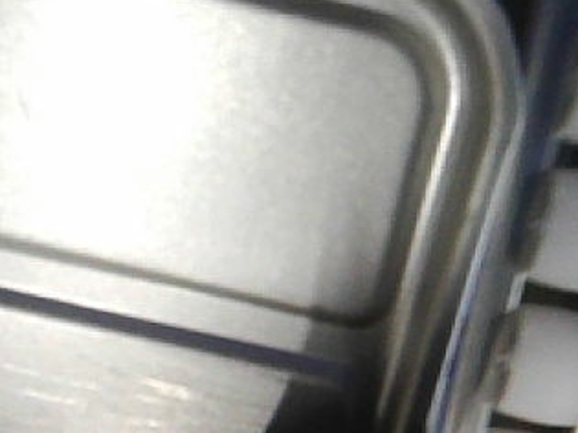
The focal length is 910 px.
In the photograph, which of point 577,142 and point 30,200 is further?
point 577,142

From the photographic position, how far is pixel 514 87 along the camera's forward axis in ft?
0.34

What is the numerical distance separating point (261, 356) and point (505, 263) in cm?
11.7

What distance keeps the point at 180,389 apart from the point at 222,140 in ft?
0.11

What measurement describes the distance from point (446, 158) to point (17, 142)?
1.99 inches

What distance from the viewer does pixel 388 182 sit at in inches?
4.27

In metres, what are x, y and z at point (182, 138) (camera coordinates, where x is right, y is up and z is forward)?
(-0.012, 0.009, 0.109)

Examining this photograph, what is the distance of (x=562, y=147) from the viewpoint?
22.0 cm

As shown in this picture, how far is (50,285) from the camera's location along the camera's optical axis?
116 millimetres

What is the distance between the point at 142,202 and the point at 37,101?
0.02 metres

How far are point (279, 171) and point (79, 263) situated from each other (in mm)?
28

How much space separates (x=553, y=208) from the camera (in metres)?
0.21

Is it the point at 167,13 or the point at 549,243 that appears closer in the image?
the point at 167,13

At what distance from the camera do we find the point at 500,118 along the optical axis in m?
0.10

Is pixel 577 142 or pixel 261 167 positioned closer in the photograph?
pixel 261 167

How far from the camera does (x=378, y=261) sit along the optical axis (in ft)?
0.36

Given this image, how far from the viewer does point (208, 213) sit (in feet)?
0.37

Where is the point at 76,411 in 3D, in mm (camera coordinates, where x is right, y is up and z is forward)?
(-28, -26, 121)

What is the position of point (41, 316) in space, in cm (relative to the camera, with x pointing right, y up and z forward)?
(-3.1, -1.3, 11.8)

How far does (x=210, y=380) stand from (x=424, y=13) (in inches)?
2.09

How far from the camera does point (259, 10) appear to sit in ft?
0.34
